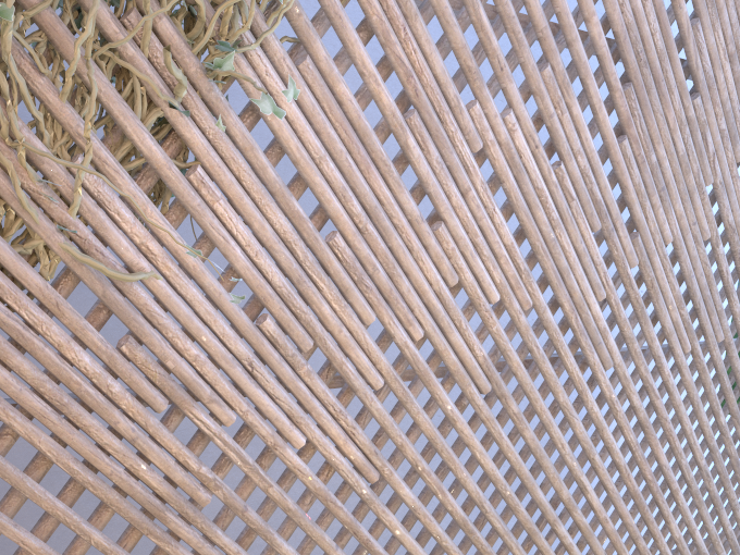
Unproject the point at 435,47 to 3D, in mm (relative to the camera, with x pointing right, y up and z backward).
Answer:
(139, 438, -2199)

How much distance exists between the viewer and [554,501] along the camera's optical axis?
2705mm

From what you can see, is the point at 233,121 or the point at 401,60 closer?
the point at 233,121

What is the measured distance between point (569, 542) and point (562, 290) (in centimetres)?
74

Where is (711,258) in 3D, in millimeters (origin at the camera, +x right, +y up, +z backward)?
(1101, 56, -3134)

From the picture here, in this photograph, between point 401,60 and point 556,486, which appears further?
point 556,486

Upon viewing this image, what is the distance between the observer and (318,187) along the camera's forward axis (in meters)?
2.00

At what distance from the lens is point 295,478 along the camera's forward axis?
80.7 inches

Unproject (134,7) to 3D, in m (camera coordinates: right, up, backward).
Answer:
(-0.38, 0.40, -1.75)

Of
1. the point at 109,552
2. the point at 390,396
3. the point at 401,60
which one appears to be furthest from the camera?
the point at 390,396

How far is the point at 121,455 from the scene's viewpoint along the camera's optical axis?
5.60 ft

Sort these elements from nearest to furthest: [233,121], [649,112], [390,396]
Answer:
[233,121]
[649,112]
[390,396]

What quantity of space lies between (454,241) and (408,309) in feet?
0.69

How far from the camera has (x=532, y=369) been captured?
8.49 feet

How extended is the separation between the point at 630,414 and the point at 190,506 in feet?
5.38

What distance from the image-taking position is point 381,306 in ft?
6.96

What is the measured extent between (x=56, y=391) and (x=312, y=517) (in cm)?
213

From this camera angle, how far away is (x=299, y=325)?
1.98 meters

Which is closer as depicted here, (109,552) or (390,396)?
(109,552)

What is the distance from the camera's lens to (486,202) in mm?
2331

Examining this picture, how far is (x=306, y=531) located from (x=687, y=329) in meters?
1.56

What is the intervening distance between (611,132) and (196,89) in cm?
120

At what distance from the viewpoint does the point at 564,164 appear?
99.5 inches
